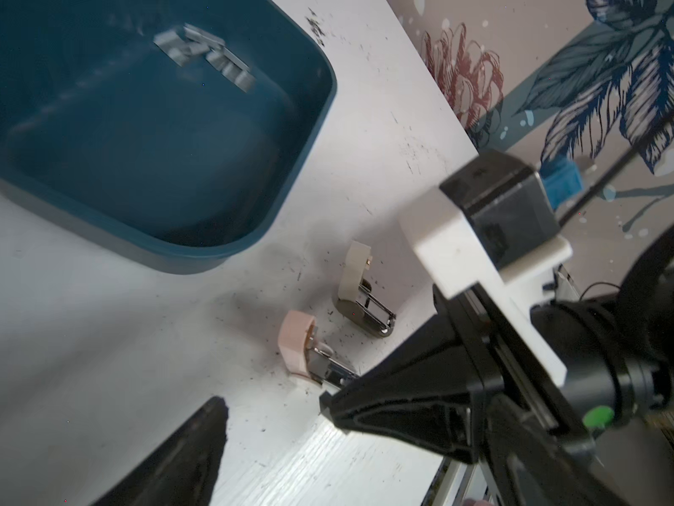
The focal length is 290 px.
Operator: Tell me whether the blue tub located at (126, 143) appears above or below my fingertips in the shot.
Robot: above
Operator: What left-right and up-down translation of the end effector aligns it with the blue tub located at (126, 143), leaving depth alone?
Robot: 16.3 cm to the left, then 5.8 cm up
